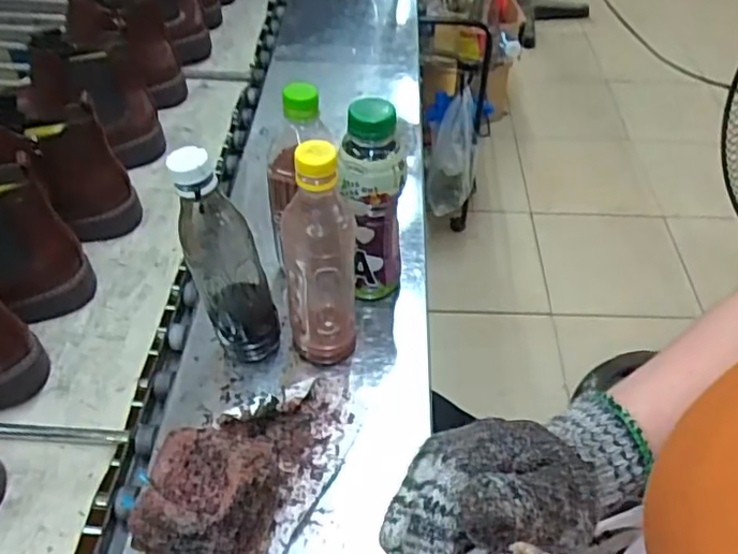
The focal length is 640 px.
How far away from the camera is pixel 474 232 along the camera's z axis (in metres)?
1.75

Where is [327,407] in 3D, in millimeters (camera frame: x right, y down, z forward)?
(-35, 111, 547)

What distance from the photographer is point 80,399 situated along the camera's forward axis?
600mm

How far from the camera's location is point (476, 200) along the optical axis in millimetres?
1758

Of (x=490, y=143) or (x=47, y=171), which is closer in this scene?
(x=47, y=171)

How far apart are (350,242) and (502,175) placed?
126.0cm

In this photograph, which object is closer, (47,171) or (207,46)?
(47,171)

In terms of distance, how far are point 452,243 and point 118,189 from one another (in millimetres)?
1130

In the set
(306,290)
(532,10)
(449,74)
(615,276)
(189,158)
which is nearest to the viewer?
(189,158)

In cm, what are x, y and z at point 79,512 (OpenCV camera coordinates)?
(-23.2, 18.9, 52.4)

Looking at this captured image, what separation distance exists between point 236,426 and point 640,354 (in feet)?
3.88

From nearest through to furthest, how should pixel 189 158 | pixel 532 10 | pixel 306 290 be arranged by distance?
1. pixel 189 158
2. pixel 306 290
3. pixel 532 10

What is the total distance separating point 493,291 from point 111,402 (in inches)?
51.41

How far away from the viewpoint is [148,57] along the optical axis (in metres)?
0.88

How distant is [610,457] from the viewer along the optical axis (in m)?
0.31

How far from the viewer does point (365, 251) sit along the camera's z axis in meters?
0.60

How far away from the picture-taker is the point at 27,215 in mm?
598

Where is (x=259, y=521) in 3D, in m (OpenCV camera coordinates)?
(-0.076, 0.170, 0.449)

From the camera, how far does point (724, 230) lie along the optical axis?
1796 millimetres

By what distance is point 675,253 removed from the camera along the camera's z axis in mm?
1801

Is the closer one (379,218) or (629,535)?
(629,535)

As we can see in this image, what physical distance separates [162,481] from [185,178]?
0.20 metres

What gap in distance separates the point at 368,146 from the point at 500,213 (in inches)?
51.99
